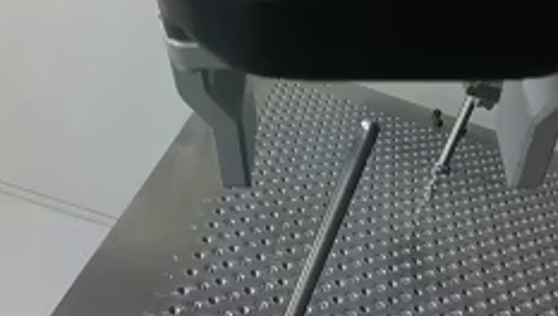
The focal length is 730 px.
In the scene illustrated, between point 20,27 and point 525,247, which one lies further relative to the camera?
point 20,27

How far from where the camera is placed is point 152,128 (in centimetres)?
146.7

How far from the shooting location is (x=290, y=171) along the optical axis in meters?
0.645

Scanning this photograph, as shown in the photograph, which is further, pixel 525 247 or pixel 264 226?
pixel 525 247

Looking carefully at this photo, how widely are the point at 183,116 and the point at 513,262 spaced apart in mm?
929

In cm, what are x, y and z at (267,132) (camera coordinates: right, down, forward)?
(-1.1, -2.4, 69.7)

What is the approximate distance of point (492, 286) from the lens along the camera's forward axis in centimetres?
57.5

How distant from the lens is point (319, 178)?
64.9cm

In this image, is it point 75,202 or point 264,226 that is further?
point 75,202

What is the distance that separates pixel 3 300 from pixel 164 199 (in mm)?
920

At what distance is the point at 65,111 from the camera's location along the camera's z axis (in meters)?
1.480

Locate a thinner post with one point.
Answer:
(446, 142)

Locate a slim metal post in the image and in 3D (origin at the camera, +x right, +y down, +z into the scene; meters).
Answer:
[329,231], at (0.029, 0.042, 0.418)

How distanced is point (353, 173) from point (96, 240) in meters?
1.233

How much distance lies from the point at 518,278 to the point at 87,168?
1111 millimetres

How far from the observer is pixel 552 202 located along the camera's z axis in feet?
2.450

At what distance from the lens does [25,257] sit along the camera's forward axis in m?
1.450

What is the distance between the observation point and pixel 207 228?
1.756 ft

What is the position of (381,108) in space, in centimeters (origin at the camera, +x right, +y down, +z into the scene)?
(11.9, -5.7, 83.6)
